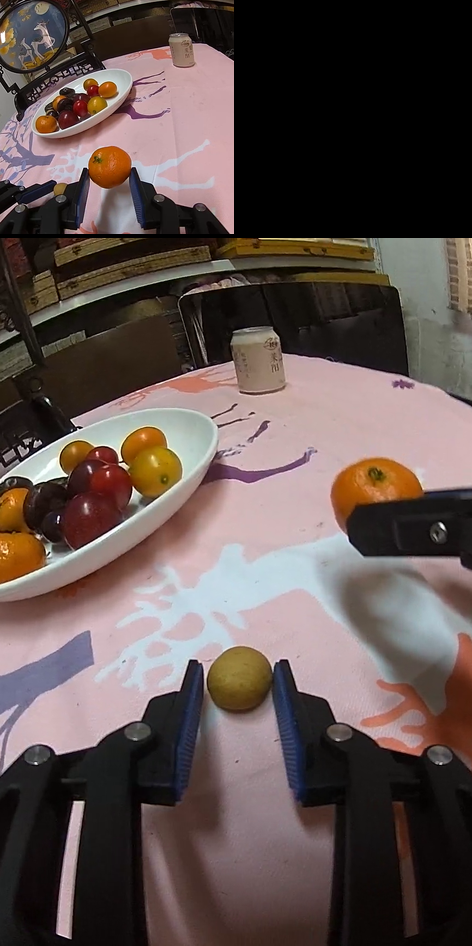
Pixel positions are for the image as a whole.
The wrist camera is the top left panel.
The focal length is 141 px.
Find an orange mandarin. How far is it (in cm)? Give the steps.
Pixel: (109, 167)
Endpoints: (88, 170), (131, 164)
Size in pixels = sqrt((131 - 88)^2 + (170 - 164)^2) = 43 px
Actual size: about 3.6 cm
Distance = focal length * actual size / size in pixels = 141 * 3.6 / 43 = 11.8 cm
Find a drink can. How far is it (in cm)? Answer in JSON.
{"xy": [182, 49], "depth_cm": 27.2}
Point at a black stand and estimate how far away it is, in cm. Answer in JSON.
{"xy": [32, 34], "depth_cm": 34.8}
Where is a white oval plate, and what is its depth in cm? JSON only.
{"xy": [121, 78], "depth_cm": 31.8}
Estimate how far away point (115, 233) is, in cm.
12.0
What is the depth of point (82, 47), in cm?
42.8
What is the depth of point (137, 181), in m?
0.100
